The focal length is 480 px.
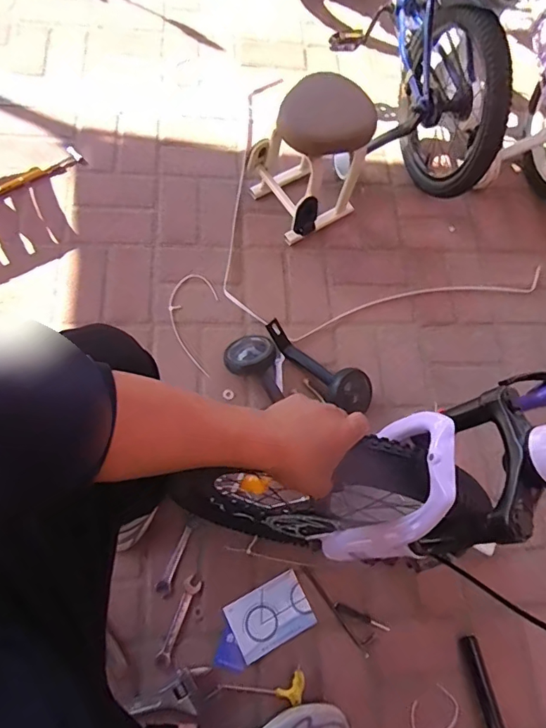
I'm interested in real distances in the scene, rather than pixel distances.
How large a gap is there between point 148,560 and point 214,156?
964 millimetres

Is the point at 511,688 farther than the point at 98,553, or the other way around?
the point at 511,688

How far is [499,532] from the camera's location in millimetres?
443

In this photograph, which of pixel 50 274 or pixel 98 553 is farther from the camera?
pixel 50 274

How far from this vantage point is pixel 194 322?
1.050 meters

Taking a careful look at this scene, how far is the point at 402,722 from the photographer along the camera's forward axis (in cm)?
83.1

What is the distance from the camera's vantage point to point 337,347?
1064mm

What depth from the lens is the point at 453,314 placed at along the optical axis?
112.7 centimetres

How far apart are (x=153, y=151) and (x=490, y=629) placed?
1289 mm

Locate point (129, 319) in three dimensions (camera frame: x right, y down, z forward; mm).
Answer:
(-312, -97, 1038)

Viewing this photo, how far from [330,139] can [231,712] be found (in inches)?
40.98

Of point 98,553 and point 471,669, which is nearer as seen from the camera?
point 98,553

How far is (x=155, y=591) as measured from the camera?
85.5 centimetres

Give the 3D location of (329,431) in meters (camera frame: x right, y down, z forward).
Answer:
(0.057, 0.069, 0.482)

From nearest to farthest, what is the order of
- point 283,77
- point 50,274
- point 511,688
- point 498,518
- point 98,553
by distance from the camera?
1. point 498,518
2. point 98,553
3. point 511,688
4. point 50,274
5. point 283,77

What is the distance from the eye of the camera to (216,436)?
16.26 inches

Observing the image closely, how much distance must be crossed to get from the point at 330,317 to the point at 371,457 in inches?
23.95

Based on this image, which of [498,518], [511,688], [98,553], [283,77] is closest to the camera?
[498,518]

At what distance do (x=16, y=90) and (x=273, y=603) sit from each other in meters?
1.445

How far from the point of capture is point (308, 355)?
1.053 metres

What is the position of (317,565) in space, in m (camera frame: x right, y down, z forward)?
(0.083, 0.376, 0.889)

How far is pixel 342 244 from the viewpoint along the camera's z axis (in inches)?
46.12

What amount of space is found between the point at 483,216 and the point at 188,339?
2.653ft
